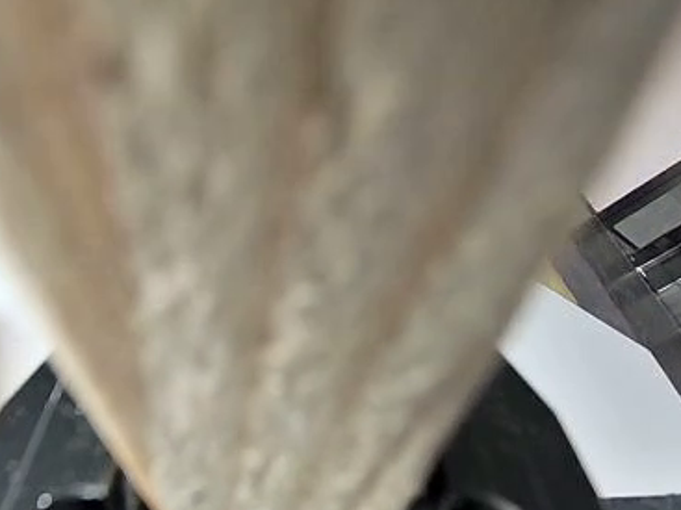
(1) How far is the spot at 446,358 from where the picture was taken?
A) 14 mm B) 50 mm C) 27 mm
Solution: B) 50 mm
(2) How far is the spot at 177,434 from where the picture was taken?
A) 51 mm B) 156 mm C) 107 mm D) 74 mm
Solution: A) 51 mm
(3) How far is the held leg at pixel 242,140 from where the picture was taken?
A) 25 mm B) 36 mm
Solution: B) 36 mm
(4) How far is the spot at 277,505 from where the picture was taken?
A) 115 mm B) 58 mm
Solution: B) 58 mm
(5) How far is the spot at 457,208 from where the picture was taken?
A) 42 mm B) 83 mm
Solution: A) 42 mm
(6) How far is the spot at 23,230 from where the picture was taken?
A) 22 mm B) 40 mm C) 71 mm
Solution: B) 40 mm
